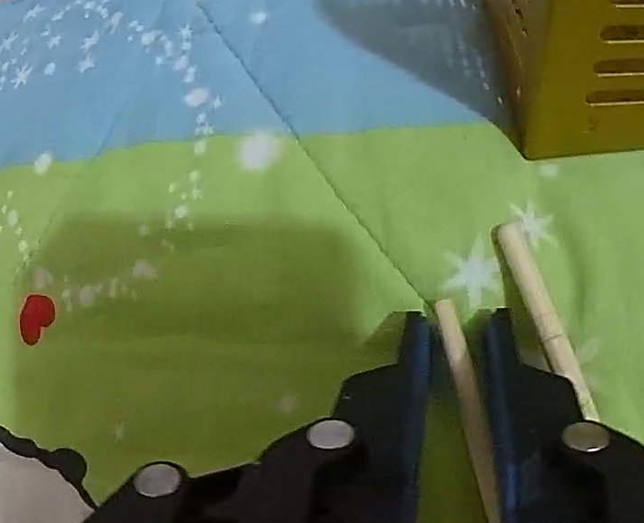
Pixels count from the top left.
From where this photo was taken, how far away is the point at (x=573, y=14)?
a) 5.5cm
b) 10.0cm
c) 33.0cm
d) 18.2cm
b)
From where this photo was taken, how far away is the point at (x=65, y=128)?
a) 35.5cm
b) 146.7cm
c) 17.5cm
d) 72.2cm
c)
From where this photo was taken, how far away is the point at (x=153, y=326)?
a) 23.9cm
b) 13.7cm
b)
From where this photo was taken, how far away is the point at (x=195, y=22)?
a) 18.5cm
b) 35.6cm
a)
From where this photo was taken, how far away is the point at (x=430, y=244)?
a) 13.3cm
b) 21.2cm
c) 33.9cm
a)
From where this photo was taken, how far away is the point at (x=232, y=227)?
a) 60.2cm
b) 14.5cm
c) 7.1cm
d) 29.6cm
b)
